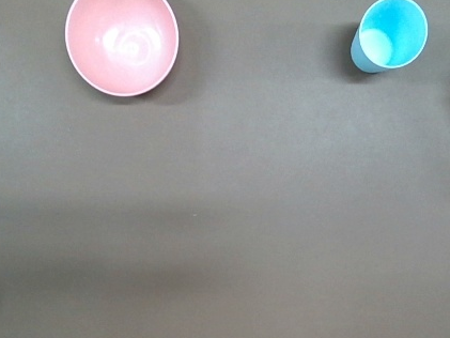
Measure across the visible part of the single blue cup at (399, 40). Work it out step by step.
Real span ≈ 8.2 cm
Endpoints: (359, 23), (421, 50)
Apparent span = sqrt((421 - 359)^2 + (50 - 23)^2) = 68 px
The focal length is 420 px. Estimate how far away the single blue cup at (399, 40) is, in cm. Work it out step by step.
Distance = focal length * real span / apparent span = 420 * 8.2 / 68 = 50.6 cm
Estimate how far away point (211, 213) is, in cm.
57.9
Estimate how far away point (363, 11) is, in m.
0.531
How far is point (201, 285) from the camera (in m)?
0.597
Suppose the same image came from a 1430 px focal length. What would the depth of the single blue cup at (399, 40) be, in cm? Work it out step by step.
Distance = focal length * real span / apparent span = 1430 * 8.2 / 68 = 172.4 cm
